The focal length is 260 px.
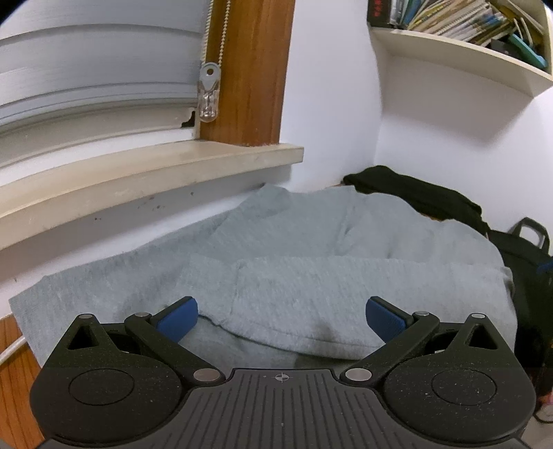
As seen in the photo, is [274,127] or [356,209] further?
[356,209]

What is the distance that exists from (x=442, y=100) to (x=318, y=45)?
1.699ft

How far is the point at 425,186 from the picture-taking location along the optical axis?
668 mm

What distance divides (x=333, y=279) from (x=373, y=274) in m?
0.06

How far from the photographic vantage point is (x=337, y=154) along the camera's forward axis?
621 mm

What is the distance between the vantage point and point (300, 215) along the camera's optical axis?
0.41m

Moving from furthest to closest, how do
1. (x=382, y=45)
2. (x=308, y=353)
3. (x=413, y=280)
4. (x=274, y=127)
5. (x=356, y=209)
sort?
(x=382, y=45)
(x=356, y=209)
(x=274, y=127)
(x=413, y=280)
(x=308, y=353)

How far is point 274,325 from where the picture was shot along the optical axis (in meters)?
0.21

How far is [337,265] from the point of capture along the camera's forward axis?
0.29m

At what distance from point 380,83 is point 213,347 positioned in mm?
854

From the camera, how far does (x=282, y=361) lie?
177mm

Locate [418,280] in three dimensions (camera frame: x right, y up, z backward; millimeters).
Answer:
(169, -59, -285)

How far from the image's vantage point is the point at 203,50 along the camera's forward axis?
299mm

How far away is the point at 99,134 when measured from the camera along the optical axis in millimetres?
255

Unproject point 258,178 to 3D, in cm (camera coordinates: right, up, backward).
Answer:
(-3.8, 9.0, -41.5)

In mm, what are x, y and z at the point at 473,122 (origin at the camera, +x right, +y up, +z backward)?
(627, 365, -611)

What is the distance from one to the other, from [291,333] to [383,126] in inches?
32.65

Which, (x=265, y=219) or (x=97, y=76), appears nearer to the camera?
(x=97, y=76)

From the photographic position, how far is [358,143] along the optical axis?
2.300 ft

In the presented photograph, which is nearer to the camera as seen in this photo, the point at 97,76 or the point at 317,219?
the point at 97,76

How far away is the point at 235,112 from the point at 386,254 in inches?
11.57

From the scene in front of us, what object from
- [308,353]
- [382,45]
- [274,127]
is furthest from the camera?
[382,45]

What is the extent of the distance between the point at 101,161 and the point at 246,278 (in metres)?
0.22
